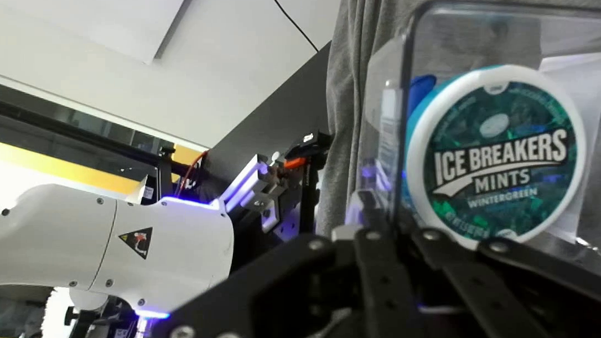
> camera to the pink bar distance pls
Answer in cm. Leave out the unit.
Pink bar not visible
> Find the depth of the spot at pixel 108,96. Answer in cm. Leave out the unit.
129.7
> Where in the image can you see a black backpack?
No black backpack visible
